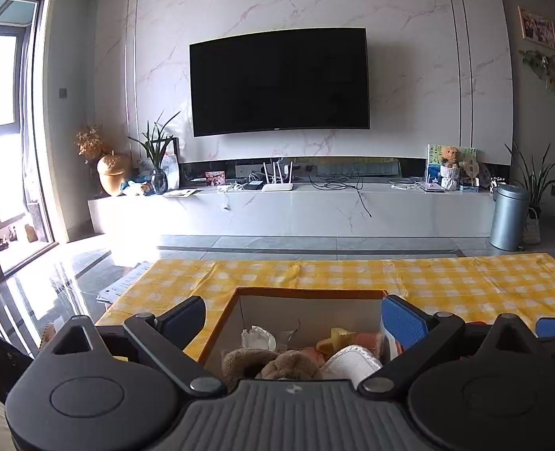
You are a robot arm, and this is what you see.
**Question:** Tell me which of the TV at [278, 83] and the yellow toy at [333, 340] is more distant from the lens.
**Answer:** The TV.

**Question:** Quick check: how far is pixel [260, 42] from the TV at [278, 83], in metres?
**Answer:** 0.32m.

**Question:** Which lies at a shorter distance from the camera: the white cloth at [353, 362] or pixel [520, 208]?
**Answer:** The white cloth at [353, 362].

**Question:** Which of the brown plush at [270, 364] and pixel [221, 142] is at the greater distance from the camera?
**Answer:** Pixel [221, 142].

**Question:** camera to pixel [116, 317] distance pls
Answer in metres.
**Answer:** 0.52m.

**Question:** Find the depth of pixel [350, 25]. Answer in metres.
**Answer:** 1.60m.

